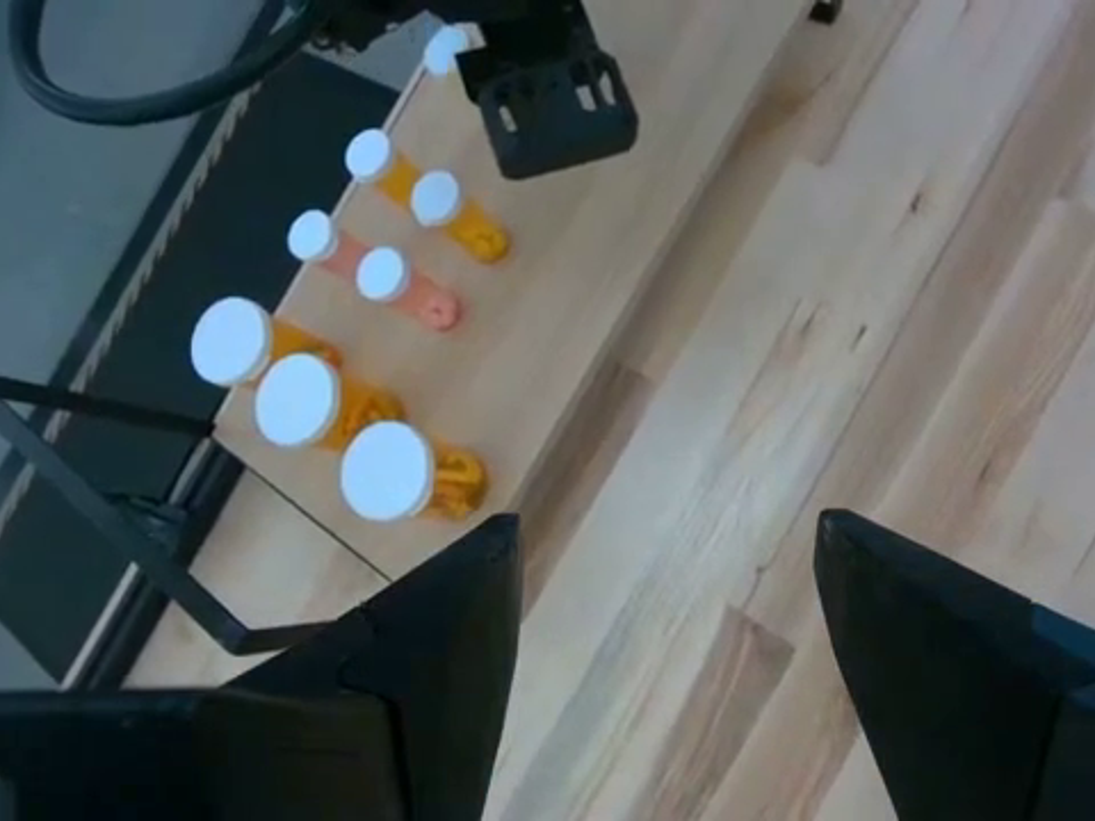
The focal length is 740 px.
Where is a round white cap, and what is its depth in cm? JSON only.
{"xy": [297, 402], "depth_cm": 35.4}
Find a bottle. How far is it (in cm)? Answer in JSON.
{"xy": [414, 477], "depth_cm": 32.6}
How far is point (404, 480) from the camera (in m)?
0.327
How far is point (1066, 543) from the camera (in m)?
0.341
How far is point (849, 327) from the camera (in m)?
0.391
